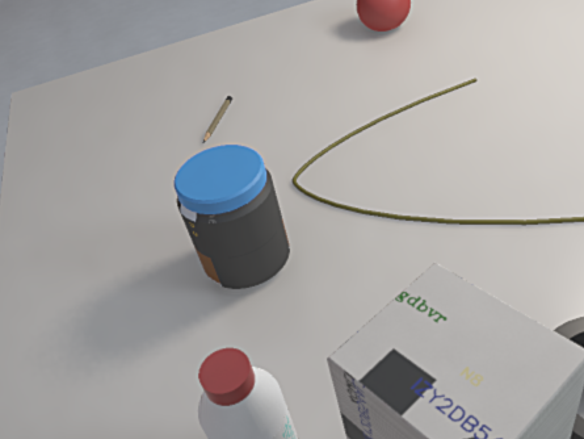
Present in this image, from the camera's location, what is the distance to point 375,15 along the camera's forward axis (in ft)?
2.666

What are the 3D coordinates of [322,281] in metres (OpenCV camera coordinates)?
(0.027, 0.055, 0.531)

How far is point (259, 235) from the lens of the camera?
503mm

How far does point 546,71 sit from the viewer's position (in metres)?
0.706

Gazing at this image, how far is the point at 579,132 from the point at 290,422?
1.427 ft

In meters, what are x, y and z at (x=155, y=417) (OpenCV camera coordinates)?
(-0.104, 0.151, 0.462)

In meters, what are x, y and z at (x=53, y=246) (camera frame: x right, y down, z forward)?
(-0.250, 0.028, 0.637)

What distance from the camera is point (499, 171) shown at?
0.594 meters

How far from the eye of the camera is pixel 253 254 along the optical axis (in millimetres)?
511

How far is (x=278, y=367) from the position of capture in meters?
0.474

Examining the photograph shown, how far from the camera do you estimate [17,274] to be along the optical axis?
615 mm

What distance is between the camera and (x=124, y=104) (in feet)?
2.740

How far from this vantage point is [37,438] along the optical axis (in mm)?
467
